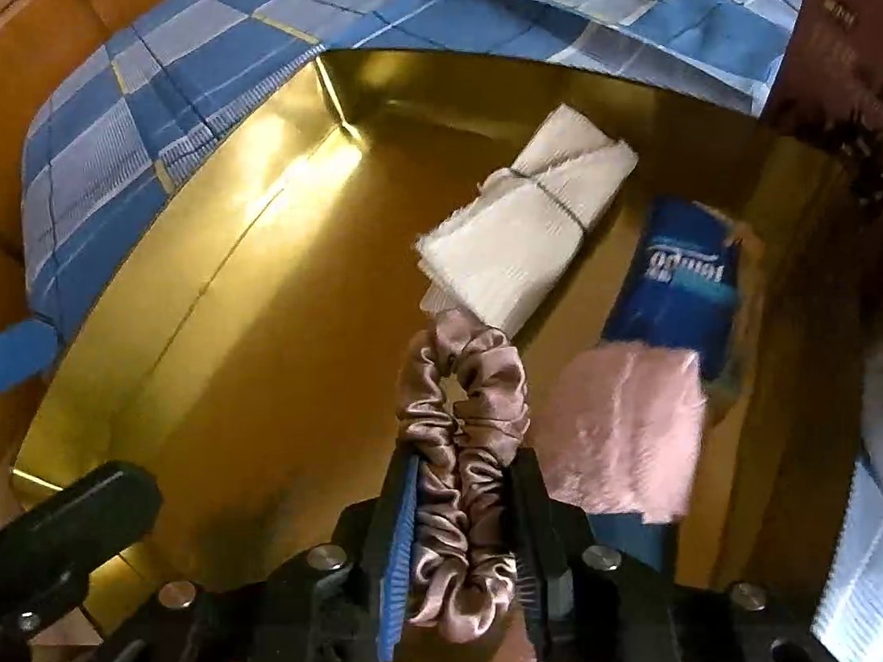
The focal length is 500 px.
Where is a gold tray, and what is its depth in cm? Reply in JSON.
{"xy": [216, 300], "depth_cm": 22.7}
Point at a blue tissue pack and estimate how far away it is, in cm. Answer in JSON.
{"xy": [687, 284], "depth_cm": 15.5}
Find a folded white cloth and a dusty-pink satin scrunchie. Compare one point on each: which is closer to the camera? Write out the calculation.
Folded white cloth: at (538, 228), depth ≈ 17.7 cm
Dusty-pink satin scrunchie: at (466, 413), depth ≈ 12.4 cm
Depths: 12.4 < 17.7
Closer to the camera: dusty-pink satin scrunchie
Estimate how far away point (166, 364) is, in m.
0.214
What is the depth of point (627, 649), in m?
0.058
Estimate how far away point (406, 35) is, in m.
0.316
